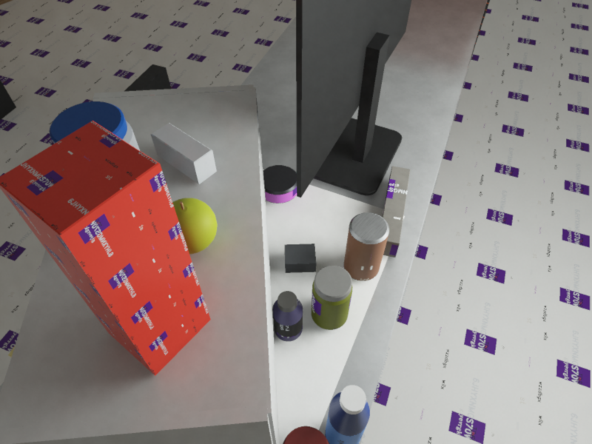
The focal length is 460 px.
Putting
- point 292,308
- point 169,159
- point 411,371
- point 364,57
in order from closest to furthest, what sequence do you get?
point 169,159 → point 292,308 → point 364,57 → point 411,371

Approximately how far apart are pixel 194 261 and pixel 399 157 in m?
0.66

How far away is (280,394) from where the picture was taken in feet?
2.29

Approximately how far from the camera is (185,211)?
45.9 cm

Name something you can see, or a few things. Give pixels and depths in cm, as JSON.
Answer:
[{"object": "bottle", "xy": [347, 416], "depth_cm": 54.5}, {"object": "can", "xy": [365, 246], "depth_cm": 73.7}, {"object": "box", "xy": [114, 239], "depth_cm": 28.1}, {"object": "jar", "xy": [331, 297], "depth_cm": 68.0}]

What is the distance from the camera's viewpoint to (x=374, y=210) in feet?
3.05

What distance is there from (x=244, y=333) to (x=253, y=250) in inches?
3.82

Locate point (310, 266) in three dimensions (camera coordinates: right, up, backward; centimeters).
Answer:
(2.6, -8.1, -82.2)

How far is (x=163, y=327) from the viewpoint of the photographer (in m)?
0.38

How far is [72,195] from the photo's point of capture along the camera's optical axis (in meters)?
0.26

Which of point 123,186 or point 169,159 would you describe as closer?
point 123,186

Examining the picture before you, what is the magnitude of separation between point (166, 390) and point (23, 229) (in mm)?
1693

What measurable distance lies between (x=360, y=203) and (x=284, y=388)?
1.332 feet

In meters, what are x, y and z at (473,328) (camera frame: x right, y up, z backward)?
(0.593, -0.358, -1.523)

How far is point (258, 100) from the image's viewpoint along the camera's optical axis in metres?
1.16

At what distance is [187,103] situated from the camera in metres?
0.66

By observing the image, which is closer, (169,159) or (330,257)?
(169,159)

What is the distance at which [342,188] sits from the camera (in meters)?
0.97
